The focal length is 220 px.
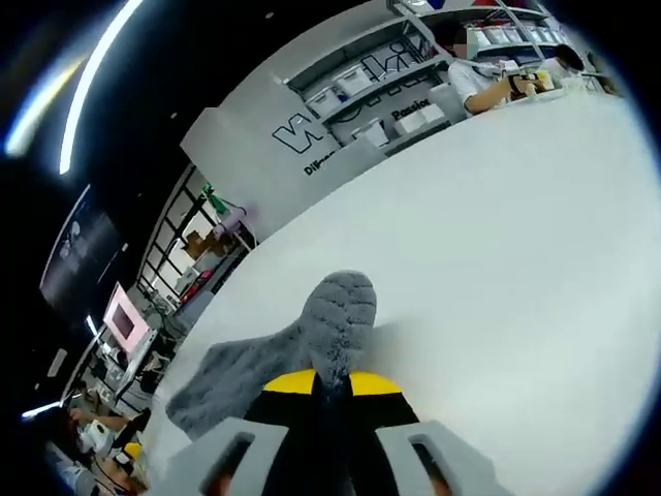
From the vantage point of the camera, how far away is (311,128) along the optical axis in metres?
2.03

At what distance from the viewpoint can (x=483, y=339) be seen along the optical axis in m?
0.11

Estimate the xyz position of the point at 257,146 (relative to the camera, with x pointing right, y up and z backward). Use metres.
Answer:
(-0.874, 1.383, -2.177)

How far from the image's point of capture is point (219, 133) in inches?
82.26

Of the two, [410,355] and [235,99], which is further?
[235,99]

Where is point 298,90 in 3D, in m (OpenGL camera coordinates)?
(-0.329, 1.718, -1.627)

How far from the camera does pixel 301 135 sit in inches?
82.15

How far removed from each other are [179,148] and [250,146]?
1.24m

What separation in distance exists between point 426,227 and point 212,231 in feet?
8.97

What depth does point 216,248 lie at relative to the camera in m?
2.48

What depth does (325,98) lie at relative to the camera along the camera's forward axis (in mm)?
1505

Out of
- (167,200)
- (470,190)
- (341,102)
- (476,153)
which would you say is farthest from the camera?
(167,200)

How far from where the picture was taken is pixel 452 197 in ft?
0.85

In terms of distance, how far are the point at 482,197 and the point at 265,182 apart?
2565 mm

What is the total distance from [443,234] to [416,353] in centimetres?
14.3

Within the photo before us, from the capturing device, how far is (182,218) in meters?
3.25

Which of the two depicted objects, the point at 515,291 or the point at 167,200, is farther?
the point at 167,200

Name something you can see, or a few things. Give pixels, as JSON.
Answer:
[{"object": "towel", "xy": [310, 346]}]
